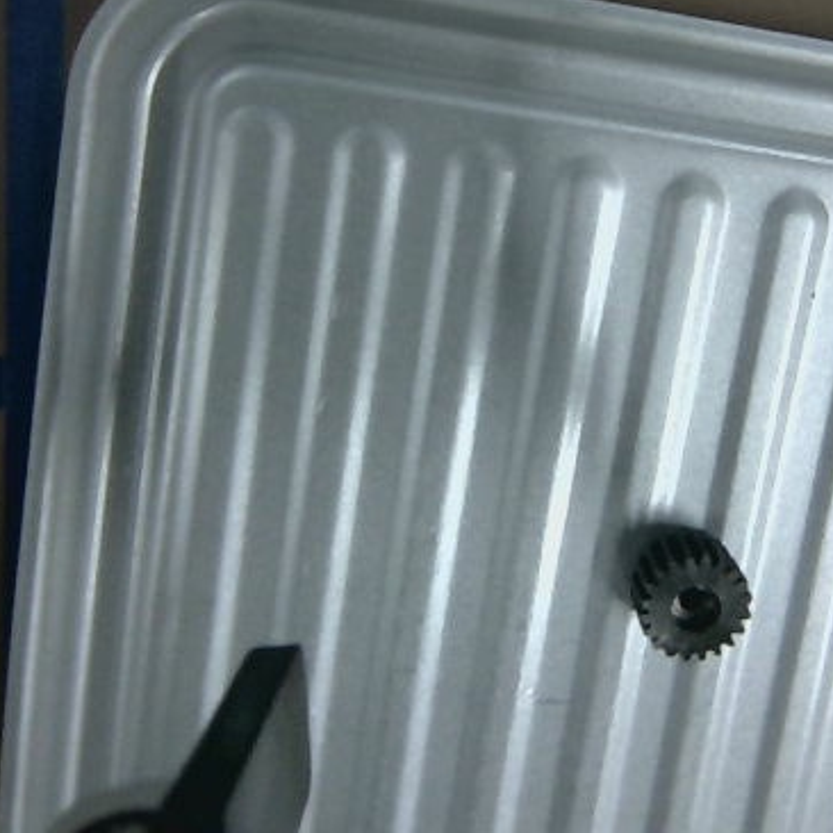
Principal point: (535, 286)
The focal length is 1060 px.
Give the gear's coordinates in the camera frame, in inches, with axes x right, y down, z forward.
(1.1, 2.2, 7.8)
